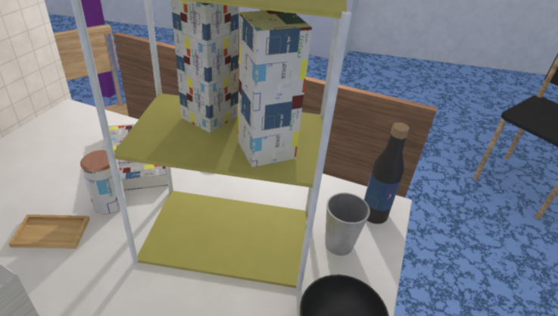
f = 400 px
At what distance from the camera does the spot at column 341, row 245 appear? About 76.6 centimeters
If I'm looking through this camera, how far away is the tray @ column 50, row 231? About 78.3 centimeters
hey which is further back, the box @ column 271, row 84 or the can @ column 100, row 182 The can
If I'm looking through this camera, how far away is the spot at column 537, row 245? About 205.5 centimeters
